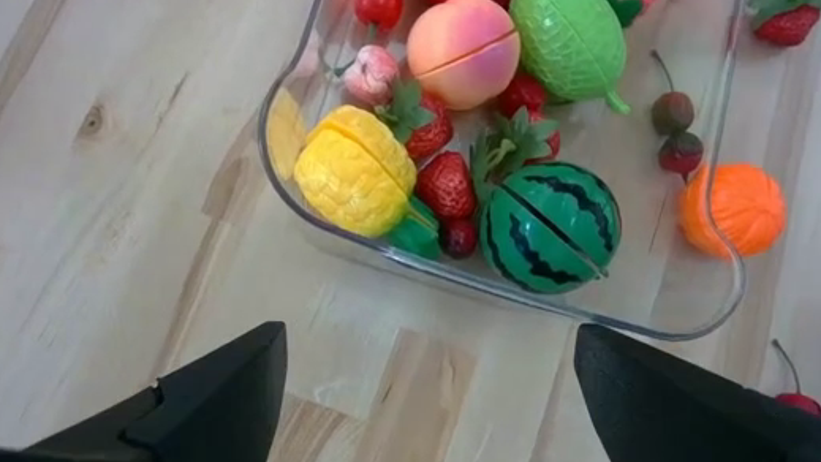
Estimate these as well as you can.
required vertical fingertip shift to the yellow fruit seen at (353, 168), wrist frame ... 0.6 inches up.
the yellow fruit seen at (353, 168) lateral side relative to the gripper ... Left.
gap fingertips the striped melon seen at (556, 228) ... 5.1 inches.
